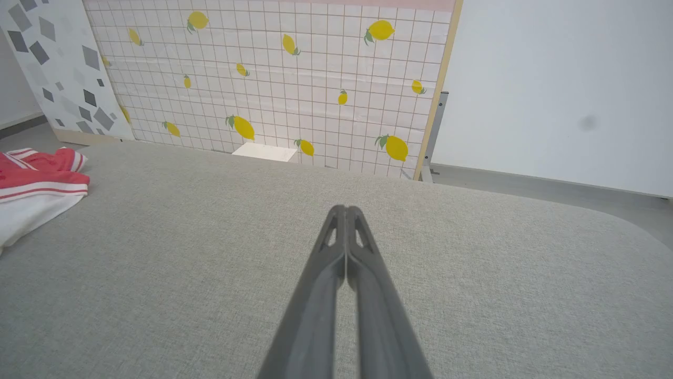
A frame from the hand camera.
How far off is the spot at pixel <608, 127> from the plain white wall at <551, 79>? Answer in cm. 29.2 centimetres.
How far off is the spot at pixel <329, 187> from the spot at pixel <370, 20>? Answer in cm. 58.6 centimetres.
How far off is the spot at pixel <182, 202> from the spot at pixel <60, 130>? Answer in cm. 154.4 centimetres.
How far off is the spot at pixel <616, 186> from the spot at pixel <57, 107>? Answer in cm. 249.3 centimetres.
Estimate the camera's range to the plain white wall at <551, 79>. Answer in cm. 86.3 centimetres.
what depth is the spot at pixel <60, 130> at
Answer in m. 1.262 metres.
